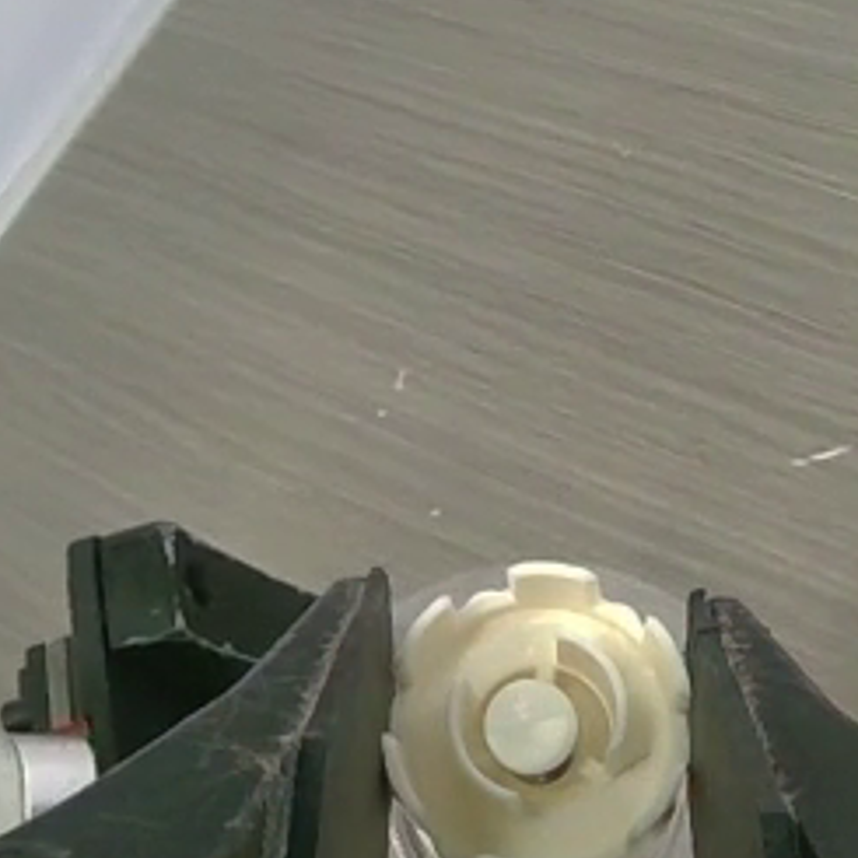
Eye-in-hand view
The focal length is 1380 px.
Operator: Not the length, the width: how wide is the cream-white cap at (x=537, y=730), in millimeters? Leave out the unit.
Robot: 31
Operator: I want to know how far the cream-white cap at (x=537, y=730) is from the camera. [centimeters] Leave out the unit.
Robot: 13.1
